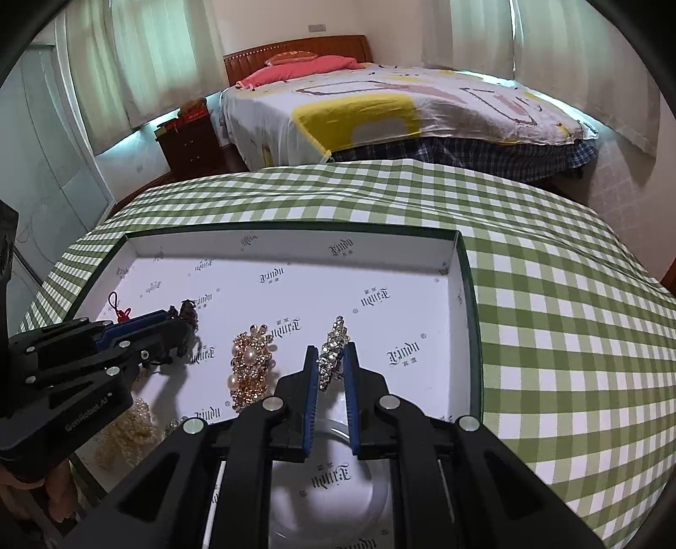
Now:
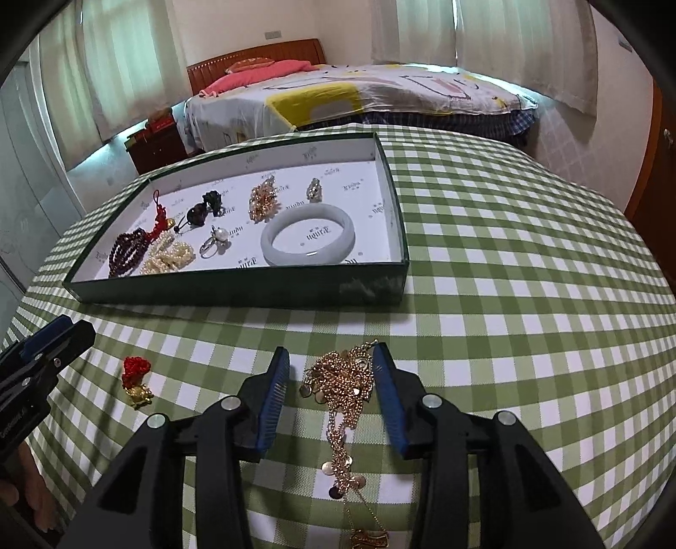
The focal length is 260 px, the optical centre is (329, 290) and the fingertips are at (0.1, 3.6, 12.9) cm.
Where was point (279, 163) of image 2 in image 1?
[291, 253]
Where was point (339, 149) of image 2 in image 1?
[390, 249]
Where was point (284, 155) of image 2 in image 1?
[298, 243]
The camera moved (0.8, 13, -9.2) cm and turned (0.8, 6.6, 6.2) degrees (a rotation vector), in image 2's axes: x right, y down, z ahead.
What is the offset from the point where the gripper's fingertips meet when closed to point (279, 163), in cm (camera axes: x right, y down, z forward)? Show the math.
Match in image 1: (291, 253)
Lens distortion: too large to triangulate
Depth ≈ 27.8 cm
Right of the camera ≈ -6.0 cm
Down from the camera ≈ -15.1 cm
Offset = (right, down, depth) − fingertips = (-6.0, -15.1, 27.8) − (0.1, 3.6, 12.9) = (-6.1, -18.7, 14.9) cm
Between the fingers? no
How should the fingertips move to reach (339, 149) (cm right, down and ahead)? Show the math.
Match in image 1: (390, 249)
Lens distortion: too large to triangulate
Depth ≈ 26.1 cm
Right of the camera ≈ 1.1 cm
Down from the camera ≈ -15.8 cm
Offset = (right, down, depth) − fingertips = (1.1, -15.8, 26.1) − (0.1, 3.6, 12.9) = (1.0, -19.4, 13.2) cm
Between the fingers? no
